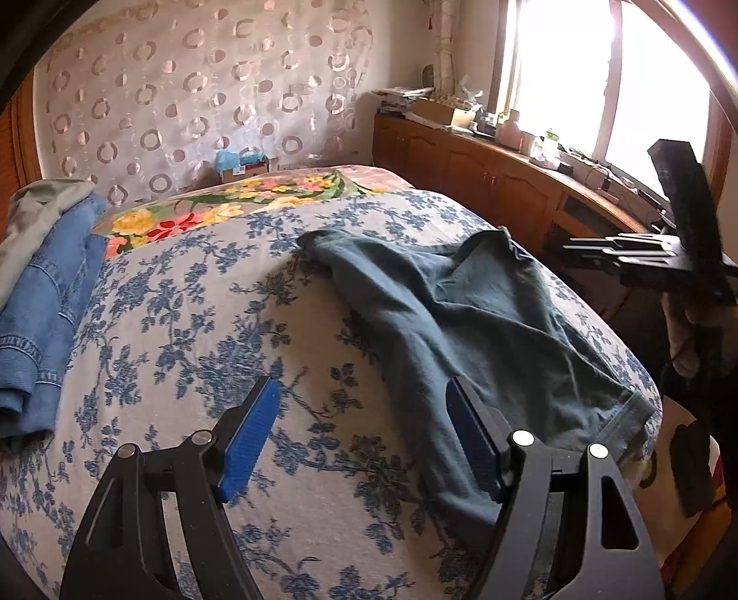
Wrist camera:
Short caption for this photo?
Clothes on a flowered bed

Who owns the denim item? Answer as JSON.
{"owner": null, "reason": "can't tell from the photo"}

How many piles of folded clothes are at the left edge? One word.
One

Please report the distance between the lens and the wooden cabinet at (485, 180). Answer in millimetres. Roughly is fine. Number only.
1224

